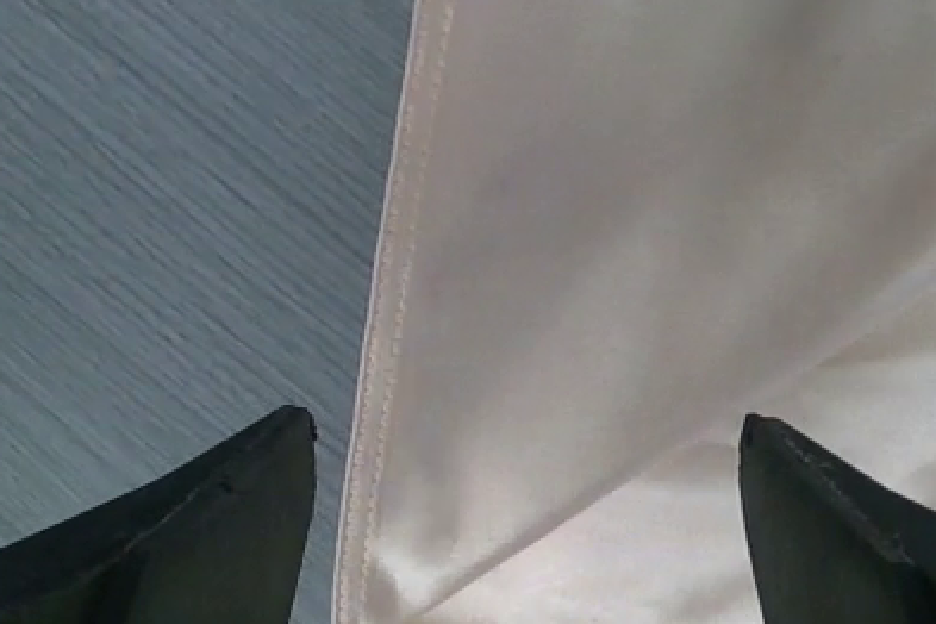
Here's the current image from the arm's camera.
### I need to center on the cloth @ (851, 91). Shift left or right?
right

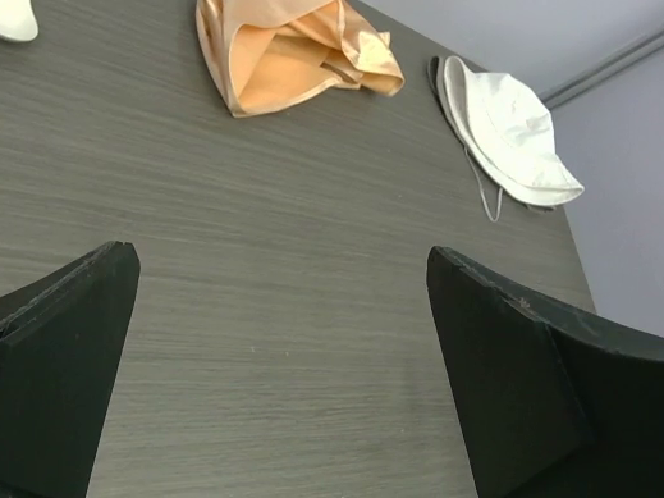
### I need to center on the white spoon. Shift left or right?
left

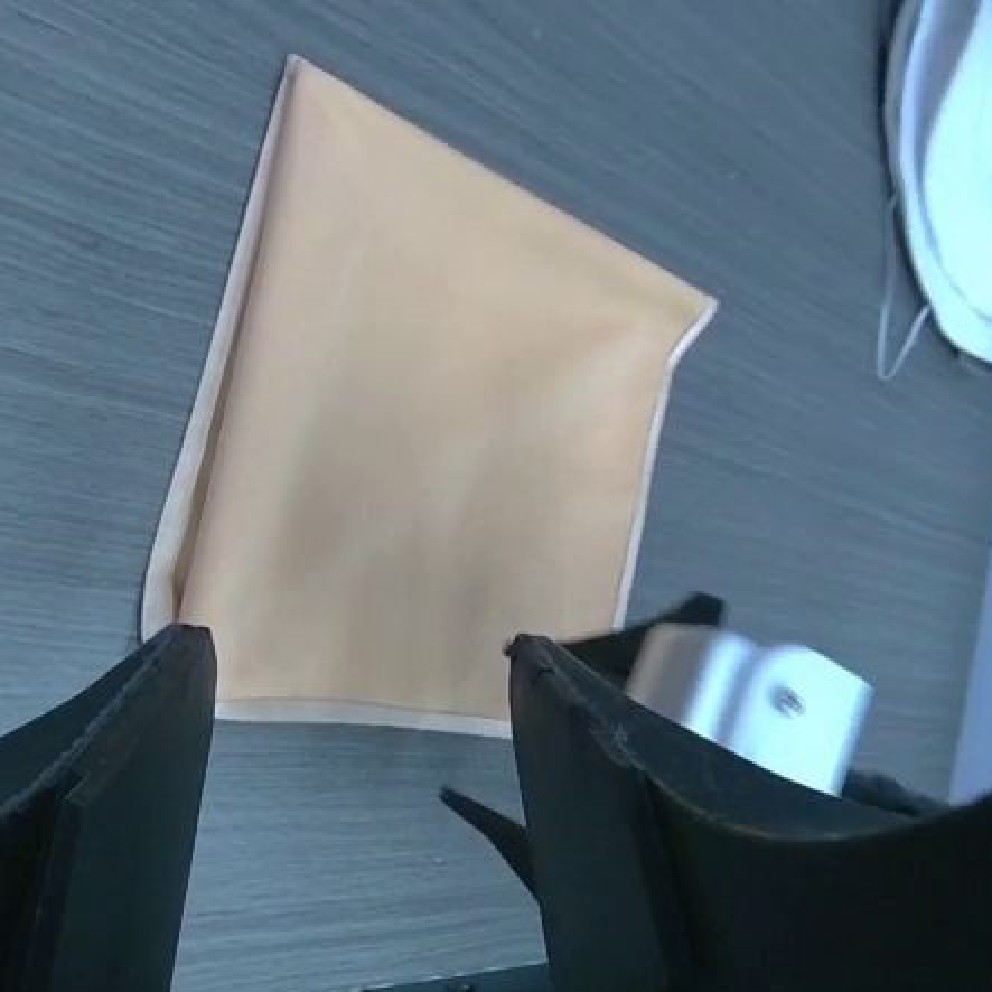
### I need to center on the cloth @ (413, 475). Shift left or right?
right

